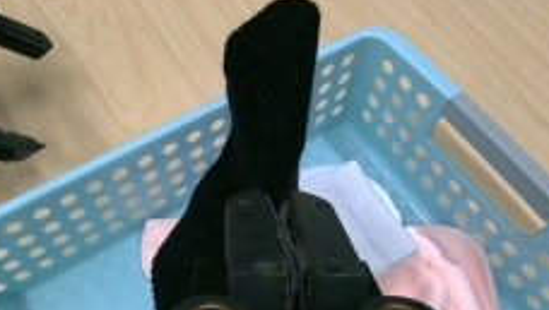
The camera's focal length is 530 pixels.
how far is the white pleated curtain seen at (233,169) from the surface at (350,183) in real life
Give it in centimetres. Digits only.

Not in this picture

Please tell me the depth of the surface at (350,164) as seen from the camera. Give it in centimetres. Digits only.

32.4

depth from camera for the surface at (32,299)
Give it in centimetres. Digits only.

29.8

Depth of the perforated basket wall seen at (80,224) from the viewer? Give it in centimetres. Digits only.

28.3

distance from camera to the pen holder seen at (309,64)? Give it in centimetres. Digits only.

No pen holder in this image

